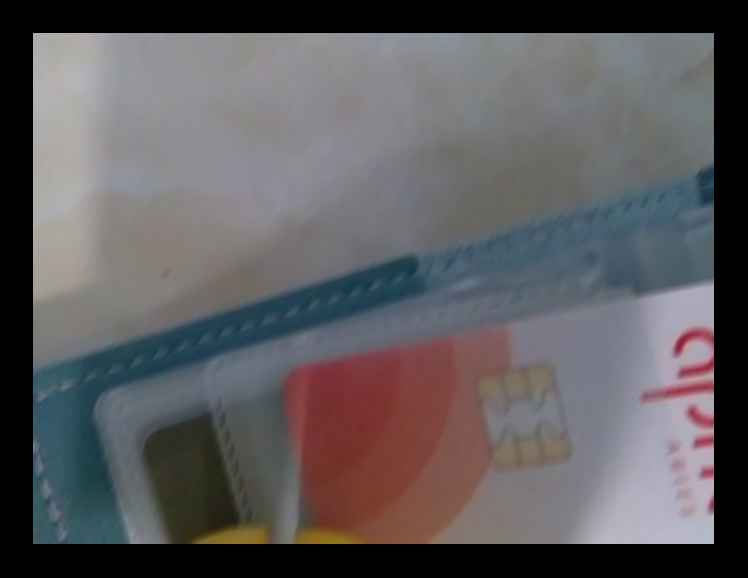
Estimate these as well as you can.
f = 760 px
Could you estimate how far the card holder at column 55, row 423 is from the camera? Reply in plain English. The distance between the camera and the card holder at column 55, row 423 comes out to 88mm.
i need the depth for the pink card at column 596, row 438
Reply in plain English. The pink card at column 596, row 438 lies at roughly 88mm from the camera.
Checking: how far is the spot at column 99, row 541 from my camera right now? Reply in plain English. Relative to the camera, the spot at column 99, row 541 sits at a depth of 89mm.
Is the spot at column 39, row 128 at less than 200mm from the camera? Yes
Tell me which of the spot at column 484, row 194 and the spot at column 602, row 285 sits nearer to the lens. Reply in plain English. Weighing the spot at column 484, row 194 against the spot at column 602, row 285 for camera distance, the nearer is the spot at column 602, row 285.
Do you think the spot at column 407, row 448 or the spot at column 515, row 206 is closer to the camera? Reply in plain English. Of the spot at column 407, row 448 and the spot at column 515, row 206, the lower depth value goes to the spot at column 407, row 448.
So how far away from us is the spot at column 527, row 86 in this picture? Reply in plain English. In camera coordinates, the spot at column 527, row 86 has a depth of 130mm.
